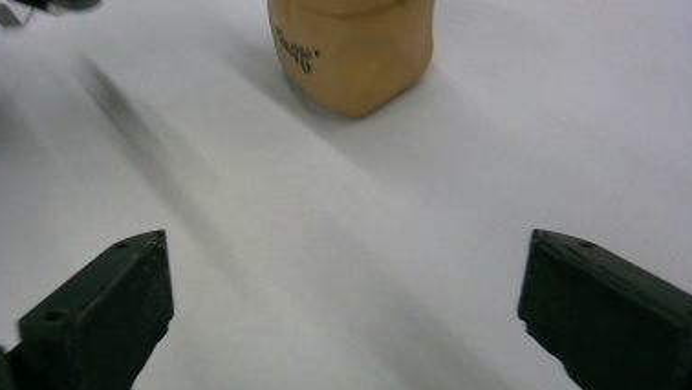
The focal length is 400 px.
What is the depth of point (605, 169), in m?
0.170
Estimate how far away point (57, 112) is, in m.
0.244
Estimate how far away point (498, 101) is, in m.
0.196
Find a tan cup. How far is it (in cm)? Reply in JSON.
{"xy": [354, 44], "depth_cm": 16.3}
